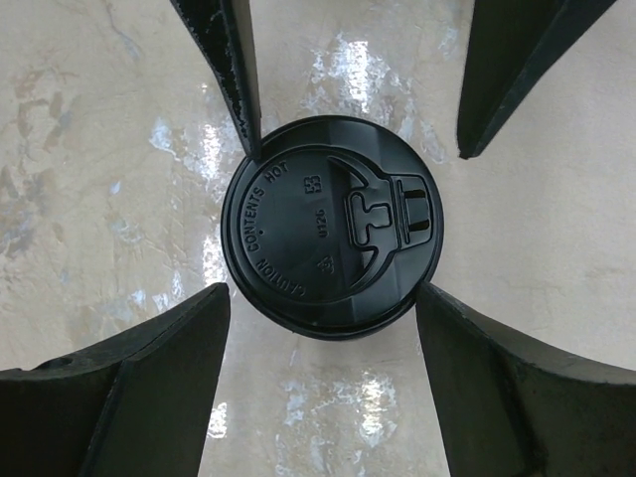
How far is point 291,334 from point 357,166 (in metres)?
0.148

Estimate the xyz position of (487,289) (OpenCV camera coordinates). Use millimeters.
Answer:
(109, 30, 262)

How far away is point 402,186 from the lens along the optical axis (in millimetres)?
146

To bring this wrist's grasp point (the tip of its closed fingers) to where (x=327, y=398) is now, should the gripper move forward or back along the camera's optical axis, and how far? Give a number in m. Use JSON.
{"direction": "forward", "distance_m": 0.110}

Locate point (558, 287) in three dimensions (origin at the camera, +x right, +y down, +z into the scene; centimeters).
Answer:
(15.7, 2.9, 26.2)

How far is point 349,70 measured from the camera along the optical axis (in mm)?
272

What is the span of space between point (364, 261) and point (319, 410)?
0.153 metres

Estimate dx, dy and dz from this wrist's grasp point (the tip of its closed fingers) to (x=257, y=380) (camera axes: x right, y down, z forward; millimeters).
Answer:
(-44, 73, 111)

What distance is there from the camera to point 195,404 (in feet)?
0.361

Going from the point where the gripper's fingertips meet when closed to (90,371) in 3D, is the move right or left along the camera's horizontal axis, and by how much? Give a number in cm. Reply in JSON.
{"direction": "left", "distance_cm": 3.9}

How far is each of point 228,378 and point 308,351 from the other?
57 mm

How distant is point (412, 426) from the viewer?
10.14 inches

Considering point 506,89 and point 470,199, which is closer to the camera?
point 506,89

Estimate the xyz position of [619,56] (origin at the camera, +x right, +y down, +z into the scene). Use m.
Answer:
(0.206, -0.132, 0.271)

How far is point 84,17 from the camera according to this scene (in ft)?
0.905

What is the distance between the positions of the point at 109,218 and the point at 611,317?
348 millimetres

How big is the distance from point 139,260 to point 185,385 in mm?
189

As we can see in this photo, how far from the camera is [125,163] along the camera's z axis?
0.269m

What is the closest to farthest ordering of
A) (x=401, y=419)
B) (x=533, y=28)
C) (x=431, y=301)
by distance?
1. (x=533, y=28)
2. (x=431, y=301)
3. (x=401, y=419)

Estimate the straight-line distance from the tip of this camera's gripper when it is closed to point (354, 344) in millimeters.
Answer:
123

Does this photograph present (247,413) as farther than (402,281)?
Yes

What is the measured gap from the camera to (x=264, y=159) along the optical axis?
0.150 meters

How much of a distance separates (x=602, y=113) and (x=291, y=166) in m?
0.245

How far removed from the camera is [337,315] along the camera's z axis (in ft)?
0.478

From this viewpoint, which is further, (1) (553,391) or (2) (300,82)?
(2) (300,82)

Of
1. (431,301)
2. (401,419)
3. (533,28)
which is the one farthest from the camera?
(401,419)

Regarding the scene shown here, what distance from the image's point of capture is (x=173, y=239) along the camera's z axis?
0.873 feet
